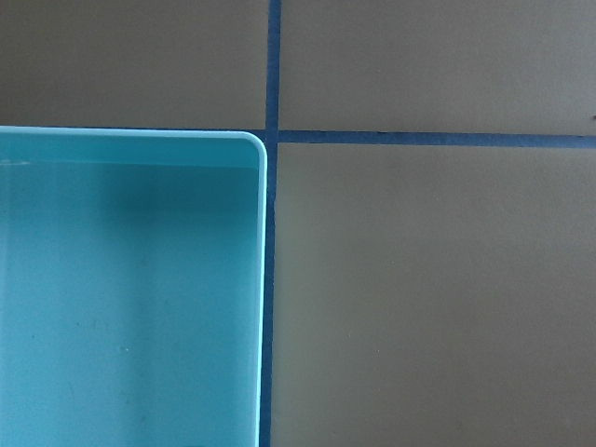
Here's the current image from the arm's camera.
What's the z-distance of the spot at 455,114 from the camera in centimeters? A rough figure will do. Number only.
35
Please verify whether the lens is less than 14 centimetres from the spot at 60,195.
No
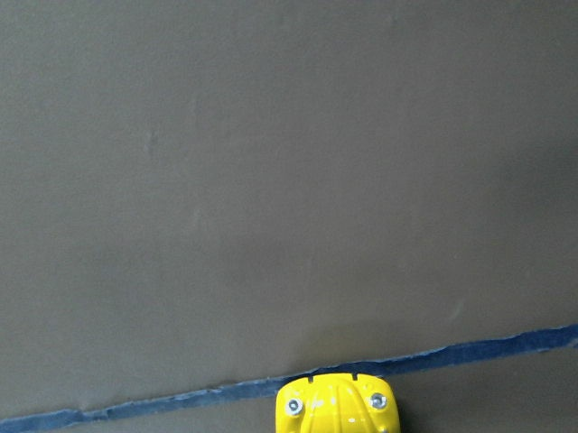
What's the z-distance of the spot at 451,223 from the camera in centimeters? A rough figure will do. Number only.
16
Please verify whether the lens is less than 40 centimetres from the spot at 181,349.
Yes
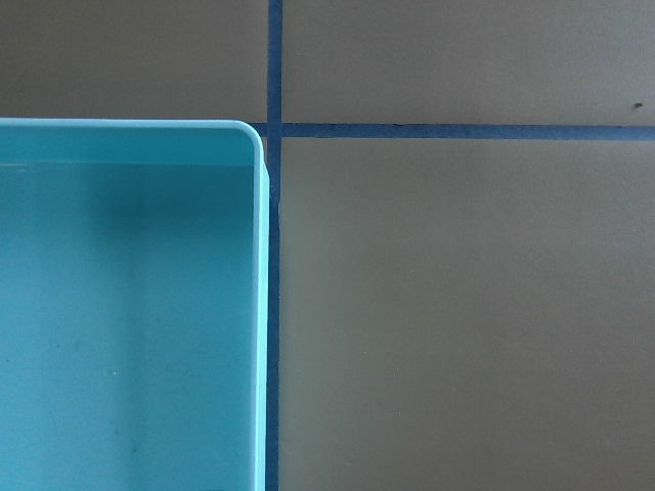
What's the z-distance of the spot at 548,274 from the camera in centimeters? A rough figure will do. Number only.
35
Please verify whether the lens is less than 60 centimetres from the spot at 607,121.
Yes
